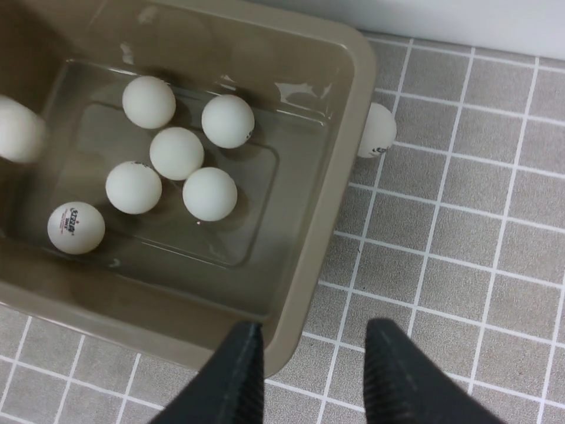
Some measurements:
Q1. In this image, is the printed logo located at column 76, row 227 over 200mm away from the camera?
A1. Yes.

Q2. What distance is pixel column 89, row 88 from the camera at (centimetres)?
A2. About 46.0cm.

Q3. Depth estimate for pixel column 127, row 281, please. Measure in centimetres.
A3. About 41.4cm.

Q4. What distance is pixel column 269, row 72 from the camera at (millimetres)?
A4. About 389mm.

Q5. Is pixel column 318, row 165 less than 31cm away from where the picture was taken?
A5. No.

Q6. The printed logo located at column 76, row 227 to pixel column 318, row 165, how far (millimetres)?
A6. About 187mm.

